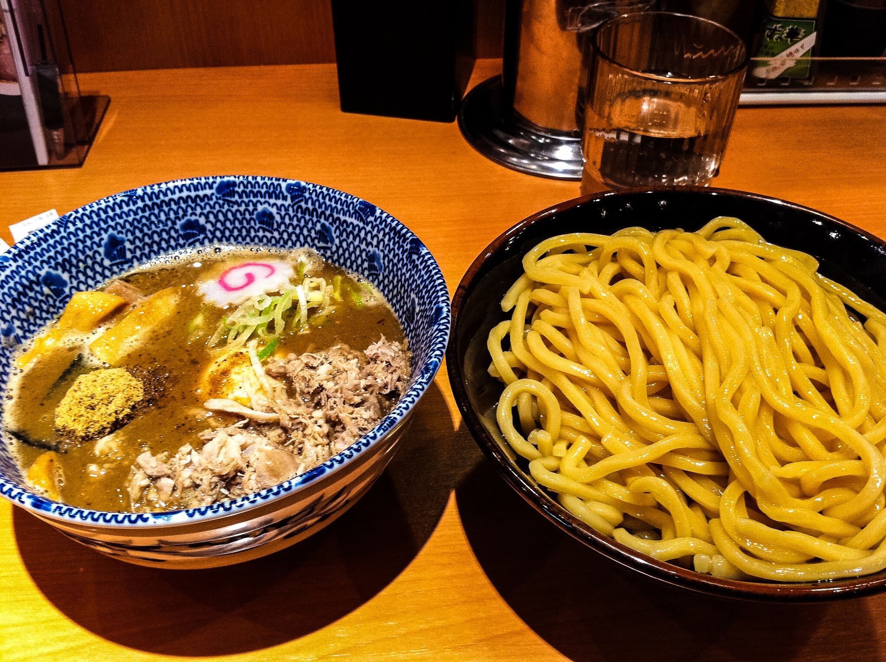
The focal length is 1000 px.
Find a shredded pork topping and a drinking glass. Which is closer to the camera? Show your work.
Shredded pork topping: at (277, 426), depth ≈ 36.6 cm
Drinking glass: at (659, 100), depth ≈ 50.1 cm
Compare the depths: 36.6 < 50.1
Closer to the camera: shredded pork topping
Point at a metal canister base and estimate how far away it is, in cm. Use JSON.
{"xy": [517, 136], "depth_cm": 59.1}
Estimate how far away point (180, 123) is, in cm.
60.3
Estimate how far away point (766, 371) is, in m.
0.365
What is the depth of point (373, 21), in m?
0.564
